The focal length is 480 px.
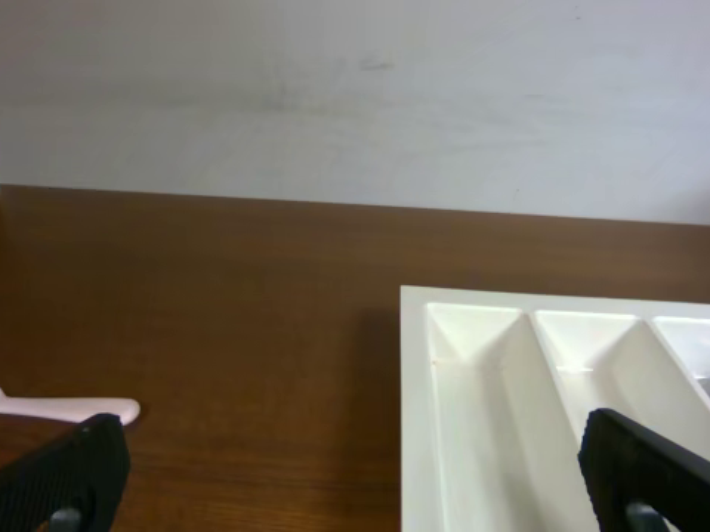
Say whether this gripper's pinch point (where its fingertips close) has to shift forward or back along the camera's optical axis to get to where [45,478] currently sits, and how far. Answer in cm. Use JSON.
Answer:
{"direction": "back", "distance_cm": 2.4}

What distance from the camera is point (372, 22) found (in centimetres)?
51.9

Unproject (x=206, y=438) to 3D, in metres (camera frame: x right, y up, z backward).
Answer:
(-0.093, -0.108, -0.300)

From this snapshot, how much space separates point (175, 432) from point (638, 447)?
0.287 metres

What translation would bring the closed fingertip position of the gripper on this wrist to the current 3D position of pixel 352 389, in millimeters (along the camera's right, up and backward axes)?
(-1, -53, -243)

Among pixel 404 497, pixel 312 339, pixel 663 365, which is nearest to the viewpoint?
pixel 404 497

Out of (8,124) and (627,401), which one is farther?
(8,124)

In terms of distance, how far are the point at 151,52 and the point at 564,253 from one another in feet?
1.702

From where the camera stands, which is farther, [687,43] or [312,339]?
[687,43]

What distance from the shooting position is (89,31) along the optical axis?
54.7 centimetres

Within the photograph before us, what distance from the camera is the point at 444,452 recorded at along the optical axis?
299mm

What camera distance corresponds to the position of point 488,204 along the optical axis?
60.7 cm

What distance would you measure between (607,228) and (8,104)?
2.478ft

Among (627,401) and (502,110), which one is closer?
(627,401)

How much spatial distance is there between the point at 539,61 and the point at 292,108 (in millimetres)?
283

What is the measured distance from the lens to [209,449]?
29.2 cm

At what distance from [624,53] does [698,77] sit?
88 millimetres

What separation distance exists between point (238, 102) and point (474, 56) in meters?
0.275

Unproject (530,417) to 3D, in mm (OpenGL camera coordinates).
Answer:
(113, -97, -306)

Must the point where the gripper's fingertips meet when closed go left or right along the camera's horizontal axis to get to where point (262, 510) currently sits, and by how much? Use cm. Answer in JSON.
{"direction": "left", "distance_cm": 5.0}

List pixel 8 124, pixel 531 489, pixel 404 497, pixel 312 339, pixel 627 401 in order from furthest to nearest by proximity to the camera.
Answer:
pixel 8 124 > pixel 312 339 > pixel 627 401 > pixel 531 489 > pixel 404 497

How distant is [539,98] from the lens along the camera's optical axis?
541mm

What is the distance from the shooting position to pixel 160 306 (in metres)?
0.420

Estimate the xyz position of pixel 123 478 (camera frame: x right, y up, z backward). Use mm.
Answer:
(-46, -42, -95)

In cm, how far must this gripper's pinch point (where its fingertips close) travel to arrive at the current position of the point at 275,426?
23.1

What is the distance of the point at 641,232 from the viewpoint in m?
0.570

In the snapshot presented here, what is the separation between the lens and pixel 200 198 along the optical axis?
0.629m
